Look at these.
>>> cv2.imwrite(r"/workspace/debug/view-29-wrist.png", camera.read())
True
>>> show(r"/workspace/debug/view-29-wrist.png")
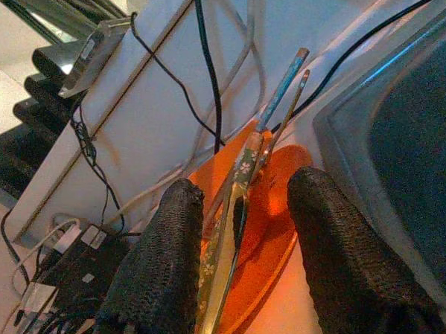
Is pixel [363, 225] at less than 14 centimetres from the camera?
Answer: Yes.
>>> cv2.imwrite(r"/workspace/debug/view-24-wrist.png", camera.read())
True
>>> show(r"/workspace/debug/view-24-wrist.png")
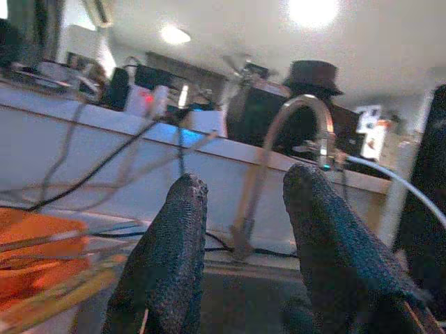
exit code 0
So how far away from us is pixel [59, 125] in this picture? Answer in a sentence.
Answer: As far as I can tell, pixel [59, 125] is 48.0 centimetres from the camera.
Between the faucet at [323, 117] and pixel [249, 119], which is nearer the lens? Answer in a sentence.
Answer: Comparing how far pixel [249, 119] and the faucet at [323, 117] are from the camera, the nearer is the faucet at [323, 117].
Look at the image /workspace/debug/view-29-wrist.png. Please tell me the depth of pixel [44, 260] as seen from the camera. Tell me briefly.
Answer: Pixel [44, 260] lies at roughly 52.6 centimetres from the camera.
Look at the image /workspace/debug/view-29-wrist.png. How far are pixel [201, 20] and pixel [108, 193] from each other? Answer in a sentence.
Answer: The vector from pixel [201, 20] to pixel [108, 193] has a length of 35.6 centimetres.
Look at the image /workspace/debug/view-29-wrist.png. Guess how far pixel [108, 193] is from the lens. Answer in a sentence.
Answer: The estimated depth of pixel [108, 193] from the camera is 53.9 centimetres.
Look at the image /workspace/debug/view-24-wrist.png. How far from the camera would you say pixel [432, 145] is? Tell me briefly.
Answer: In camera coordinates, pixel [432, 145] has a depth of 51.7 centimetres.
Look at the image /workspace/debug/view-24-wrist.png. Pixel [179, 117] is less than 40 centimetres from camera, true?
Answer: No.
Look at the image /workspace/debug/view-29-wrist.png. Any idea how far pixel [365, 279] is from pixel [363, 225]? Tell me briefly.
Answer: distance from pixel [365, 279] to pixel [363, 225] is roughly 1.5 centimetres
